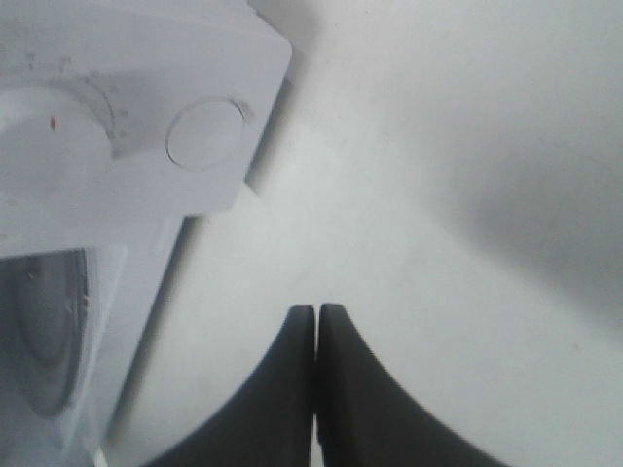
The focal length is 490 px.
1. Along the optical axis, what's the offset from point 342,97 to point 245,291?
Point 245,291 is farther by 61 millimetres.
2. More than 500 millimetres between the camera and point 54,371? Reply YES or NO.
NO
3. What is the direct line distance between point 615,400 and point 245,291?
~178 millimetres
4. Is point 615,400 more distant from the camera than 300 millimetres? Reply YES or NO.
NO
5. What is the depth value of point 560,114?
I'd say 144 millimetres.
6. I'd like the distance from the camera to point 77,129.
About 150 millimetres.
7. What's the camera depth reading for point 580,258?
I'd say 143 millimetres.
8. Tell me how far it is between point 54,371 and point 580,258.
Around 358 millimetres.
